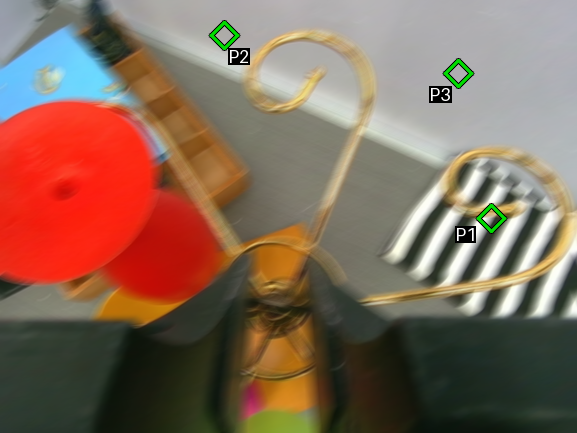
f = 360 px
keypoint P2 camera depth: 52.5 cm.
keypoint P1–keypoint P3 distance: 20.4 cm.
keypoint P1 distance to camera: 48.4 cm.
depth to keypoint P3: 40.2 cm.
